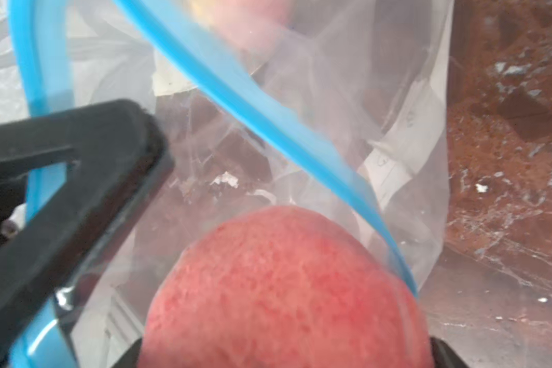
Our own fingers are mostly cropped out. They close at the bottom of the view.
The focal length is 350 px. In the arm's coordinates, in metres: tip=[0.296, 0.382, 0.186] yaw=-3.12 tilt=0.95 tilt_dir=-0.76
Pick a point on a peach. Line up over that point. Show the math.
Peach: pixel (285, 337)
Going straight down, the gripper lands at: (288, 353)
Error right in the image ≈ 0.017 m
Error up in the image ≈ 0.012 m
Image right, in the arm's axes = (cos(yaw), sin(yaw)) = (cos(-3.12), sin(-3.12)) = (-1.000, -0.022)
Image up, in the arm's axes = (-sin(yaw), cos(yaw)) = (0.022, -1.000)
Move = error right · image right + error up · image up = 0.017 · (-1.000, -0.022) + 0.012 · (0.022, -1.000) = (-0.017, -0.012) m
New position = tip + move = (0.296, 0.382) + (-0.017, -0.012) = (0.279, 0.370) m
Distance to move = √((-0.017)² + (-0.012)²) = 0.021 m
Lined up before the move (within 0.02 m)? 0.021 ≥ 0.02, so no
